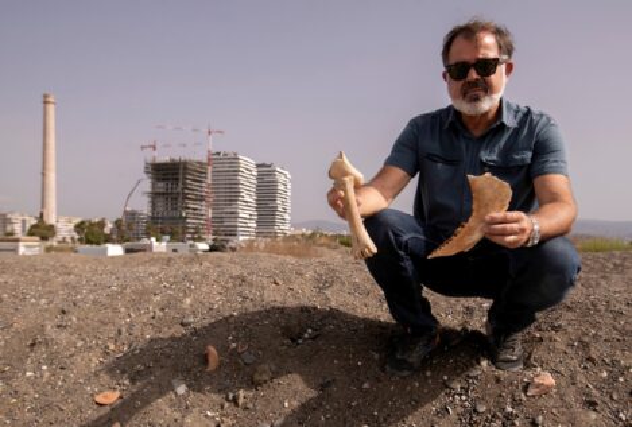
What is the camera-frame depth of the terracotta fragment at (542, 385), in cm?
224.8
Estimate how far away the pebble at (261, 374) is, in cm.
245.7
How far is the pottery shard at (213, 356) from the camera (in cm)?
259.4
